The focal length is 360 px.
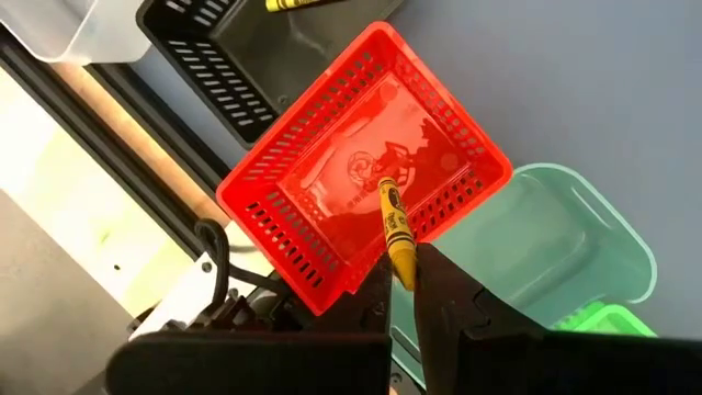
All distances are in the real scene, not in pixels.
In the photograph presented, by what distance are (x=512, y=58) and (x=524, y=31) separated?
17mm

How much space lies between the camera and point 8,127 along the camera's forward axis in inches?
12.51

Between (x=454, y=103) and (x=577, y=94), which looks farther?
(x=577, y=94)

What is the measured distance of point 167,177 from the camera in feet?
0.987

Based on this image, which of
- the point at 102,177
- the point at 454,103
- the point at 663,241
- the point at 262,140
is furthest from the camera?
the point at 102,177

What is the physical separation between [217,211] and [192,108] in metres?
0.086

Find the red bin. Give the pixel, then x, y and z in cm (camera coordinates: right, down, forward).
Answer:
(328, 188), at (-2.0, -1.0, 27.3)

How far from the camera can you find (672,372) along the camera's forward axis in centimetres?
3.5

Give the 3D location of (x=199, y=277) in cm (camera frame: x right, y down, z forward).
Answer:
(-13.1, 6.4, 29.9)

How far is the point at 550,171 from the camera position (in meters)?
0.220

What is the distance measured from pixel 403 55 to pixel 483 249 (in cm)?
15.0

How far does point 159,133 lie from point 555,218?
300mm

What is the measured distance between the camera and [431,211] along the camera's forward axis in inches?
9.28

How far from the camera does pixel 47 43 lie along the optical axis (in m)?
0.232

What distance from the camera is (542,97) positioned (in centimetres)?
23.3

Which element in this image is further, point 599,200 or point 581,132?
point 581,132

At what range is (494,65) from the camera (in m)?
0.234

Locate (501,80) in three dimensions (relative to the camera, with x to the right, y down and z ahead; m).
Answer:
(0.098, -0.080, 0.236)

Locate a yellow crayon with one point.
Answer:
(392, 219)
